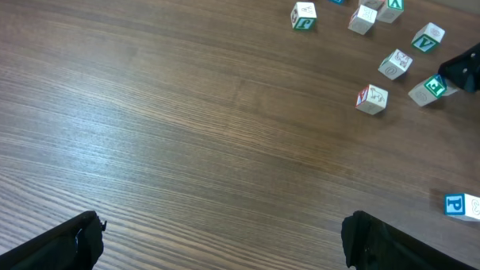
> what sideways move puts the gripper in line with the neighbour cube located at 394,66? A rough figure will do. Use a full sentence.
The left/right displacement of the neighbour cube located at 394,66 relative to the tool tip is 10 in to the right.
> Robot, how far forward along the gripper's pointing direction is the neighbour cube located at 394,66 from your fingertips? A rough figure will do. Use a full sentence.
The approach-axis offset between the TCP and the neighbour cube located at 394,66 is 13 in.
